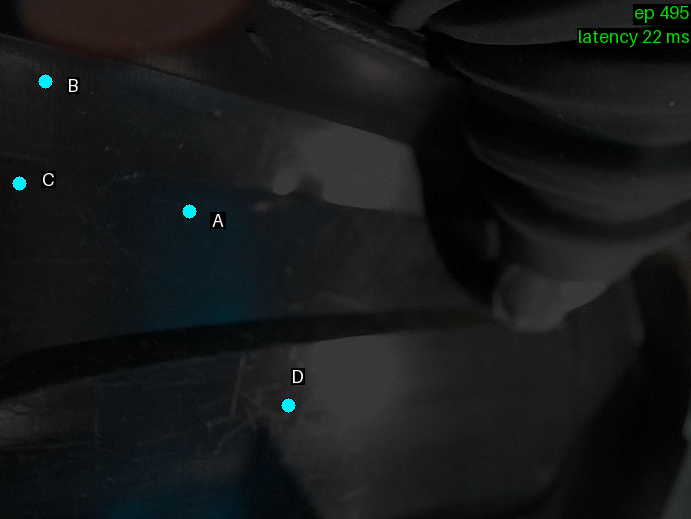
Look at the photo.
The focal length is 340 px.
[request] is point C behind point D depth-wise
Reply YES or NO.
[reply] NO
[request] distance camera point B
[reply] 2.0 inches
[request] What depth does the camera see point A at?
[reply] 2.4 inches
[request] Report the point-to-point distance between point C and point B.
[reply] 0.6 inches
